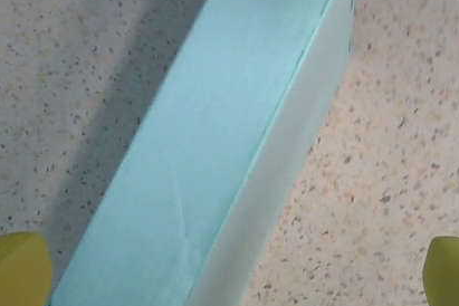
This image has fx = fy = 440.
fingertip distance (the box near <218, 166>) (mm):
46
